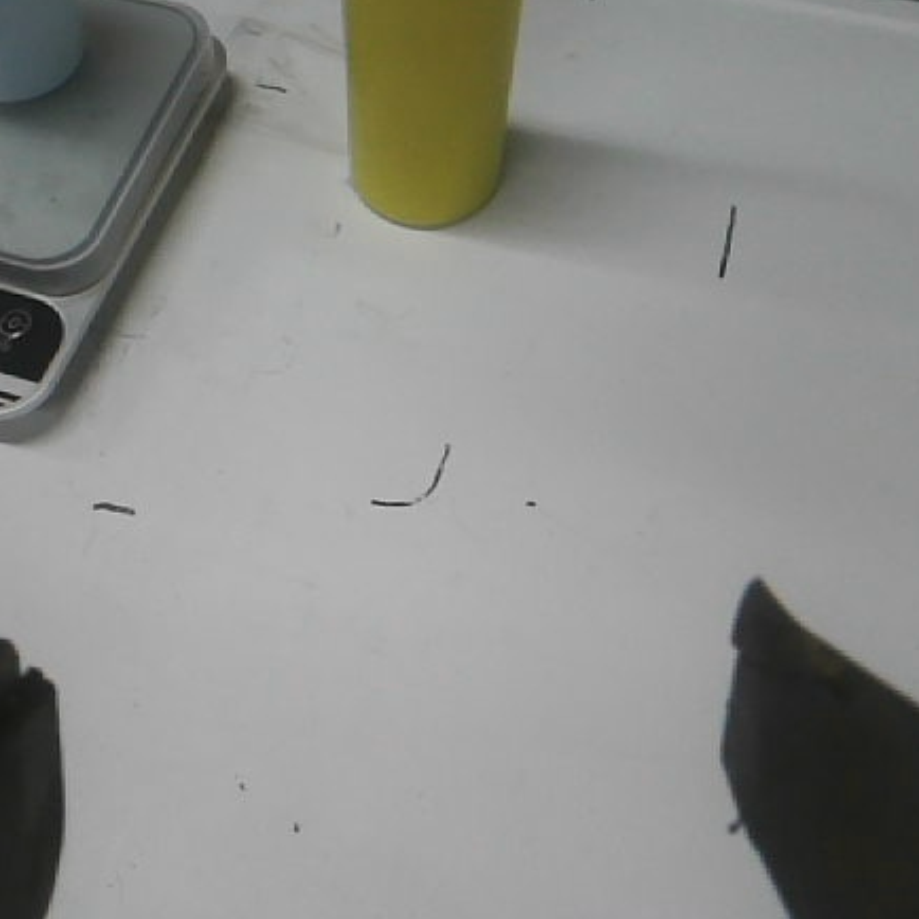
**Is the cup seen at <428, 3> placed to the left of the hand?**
nope

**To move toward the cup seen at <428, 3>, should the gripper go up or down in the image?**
up

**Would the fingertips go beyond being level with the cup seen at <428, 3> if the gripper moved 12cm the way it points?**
nope

